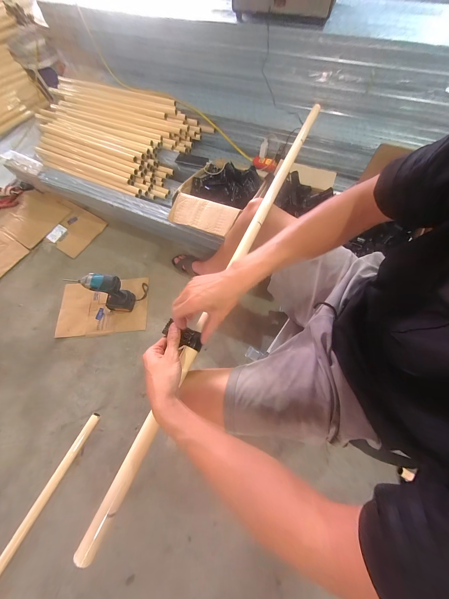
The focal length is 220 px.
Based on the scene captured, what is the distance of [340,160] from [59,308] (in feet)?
4.919

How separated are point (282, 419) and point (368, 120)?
1.294 m

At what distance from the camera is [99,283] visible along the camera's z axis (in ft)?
2.532

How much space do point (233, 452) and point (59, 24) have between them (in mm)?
1986

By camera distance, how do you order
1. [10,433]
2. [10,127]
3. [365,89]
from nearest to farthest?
[10,433]
[365,89]
[10,127]

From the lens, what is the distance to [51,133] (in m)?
1.077

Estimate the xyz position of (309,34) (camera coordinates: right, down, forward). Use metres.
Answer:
(0.337, -1.047, 0.858)

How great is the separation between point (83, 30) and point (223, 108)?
784mm

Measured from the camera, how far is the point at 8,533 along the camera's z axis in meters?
0.696

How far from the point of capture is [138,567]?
66.8 centimetres

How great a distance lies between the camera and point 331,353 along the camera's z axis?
0.400 m

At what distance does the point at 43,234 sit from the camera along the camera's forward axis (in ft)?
3.863

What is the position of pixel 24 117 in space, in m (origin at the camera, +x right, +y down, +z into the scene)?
(-1.399, -1.269, 1.514)

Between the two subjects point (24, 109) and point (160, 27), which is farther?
point (24, 109)

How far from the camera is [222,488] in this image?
245mm

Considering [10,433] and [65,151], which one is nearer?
[10,433]

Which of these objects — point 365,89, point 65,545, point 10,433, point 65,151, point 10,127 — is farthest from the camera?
point 10,127

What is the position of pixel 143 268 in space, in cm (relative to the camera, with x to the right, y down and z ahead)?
(-40.3, -15.3, 108.0)

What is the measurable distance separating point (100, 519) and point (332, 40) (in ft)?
5.100

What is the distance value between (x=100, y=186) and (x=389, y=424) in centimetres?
134.9

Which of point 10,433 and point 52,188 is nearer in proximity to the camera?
point 10,433

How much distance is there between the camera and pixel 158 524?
668 millimetres

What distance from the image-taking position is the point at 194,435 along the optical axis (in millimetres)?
285
